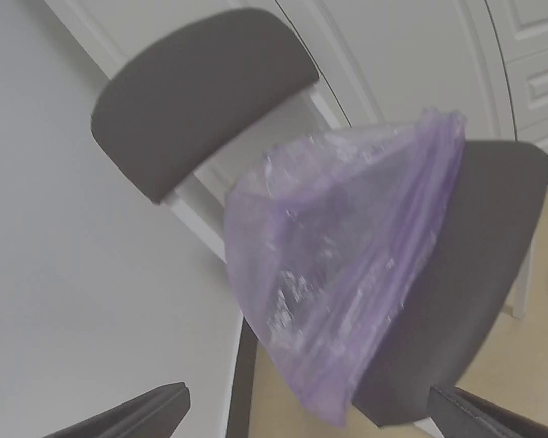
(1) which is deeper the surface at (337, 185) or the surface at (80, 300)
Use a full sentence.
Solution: Checking the surface at (337, 185) against the surface at (80, 300), the farther from the camera turns out to be the surface at (80, 300).
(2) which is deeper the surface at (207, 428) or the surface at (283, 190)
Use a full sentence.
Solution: Checking the surface at (207, 428) against the surface at (283, 190), the farther from the camera turns out to be the surface at (207, 428).
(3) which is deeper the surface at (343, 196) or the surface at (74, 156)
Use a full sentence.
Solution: Checking the surface at (343, 196) against the surface at (74, 156), the farther from the camera turns out to be the surface at (74, 156).
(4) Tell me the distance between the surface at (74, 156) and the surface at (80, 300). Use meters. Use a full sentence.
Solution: The segment joining the surface at (74, 156) and the surface at (80, 300) has a length of 0.383 metres.
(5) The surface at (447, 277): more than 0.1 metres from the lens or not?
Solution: yes
